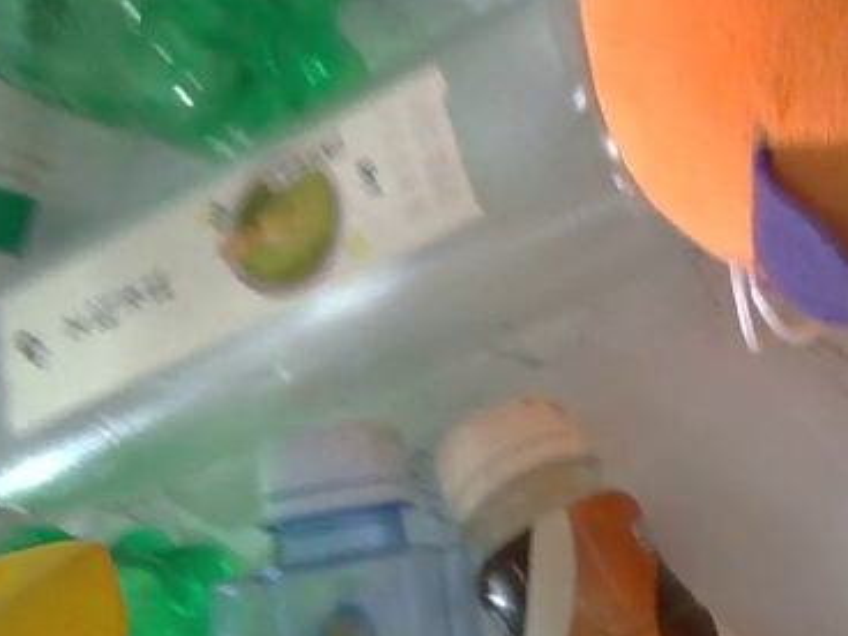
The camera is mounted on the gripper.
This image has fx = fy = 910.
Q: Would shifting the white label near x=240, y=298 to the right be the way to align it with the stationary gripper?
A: yes
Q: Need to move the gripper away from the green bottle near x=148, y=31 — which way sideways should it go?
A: right
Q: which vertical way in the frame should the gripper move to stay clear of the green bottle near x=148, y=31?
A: down
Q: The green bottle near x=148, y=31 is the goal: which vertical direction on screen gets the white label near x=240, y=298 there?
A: up
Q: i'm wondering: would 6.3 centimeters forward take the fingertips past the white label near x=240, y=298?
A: no
